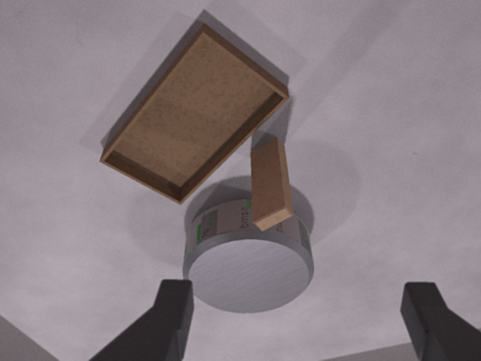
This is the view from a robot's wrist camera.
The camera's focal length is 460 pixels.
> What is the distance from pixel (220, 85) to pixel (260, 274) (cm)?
12.2 centimeters.
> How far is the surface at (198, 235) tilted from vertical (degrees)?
0 deg.
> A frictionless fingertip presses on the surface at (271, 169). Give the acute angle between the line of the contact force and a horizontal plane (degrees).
0 deg.
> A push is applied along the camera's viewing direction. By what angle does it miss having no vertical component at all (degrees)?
49 deg.
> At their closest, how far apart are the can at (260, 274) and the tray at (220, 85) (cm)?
1.8 centimeters.
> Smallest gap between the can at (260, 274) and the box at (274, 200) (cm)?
2.8 centimeters.
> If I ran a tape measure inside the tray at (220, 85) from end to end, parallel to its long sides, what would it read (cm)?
9.4 centimeters.
